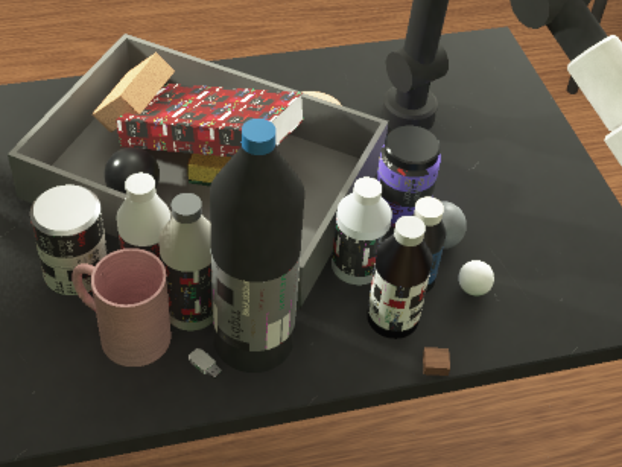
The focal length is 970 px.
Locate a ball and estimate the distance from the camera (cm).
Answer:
(476, 277), 109.8 cm

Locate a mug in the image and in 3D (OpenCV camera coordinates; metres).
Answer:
[128, 324], at (-0.183, 0.091, 0.980)

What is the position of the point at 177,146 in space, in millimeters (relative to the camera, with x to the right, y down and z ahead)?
(-159, -103, 1147)

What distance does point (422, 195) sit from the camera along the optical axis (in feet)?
3.743

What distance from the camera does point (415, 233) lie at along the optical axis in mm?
978

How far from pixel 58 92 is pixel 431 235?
1.893ft

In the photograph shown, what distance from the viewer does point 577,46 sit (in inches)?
37.20

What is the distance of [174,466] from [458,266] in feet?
2.529

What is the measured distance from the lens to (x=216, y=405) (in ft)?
3.325

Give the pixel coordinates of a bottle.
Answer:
(256, 253)

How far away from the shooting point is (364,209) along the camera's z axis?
1.051 m

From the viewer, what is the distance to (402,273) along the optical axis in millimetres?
998

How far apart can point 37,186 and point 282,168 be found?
416mm

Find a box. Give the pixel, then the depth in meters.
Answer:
(134, 92), 1.173 meters

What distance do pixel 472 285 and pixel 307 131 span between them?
31.2 cm

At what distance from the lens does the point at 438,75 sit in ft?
4.083

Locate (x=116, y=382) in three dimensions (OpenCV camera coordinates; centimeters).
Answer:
(-20.3, 15.5, 102.4)

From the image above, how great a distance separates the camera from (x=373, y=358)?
106.3 cm
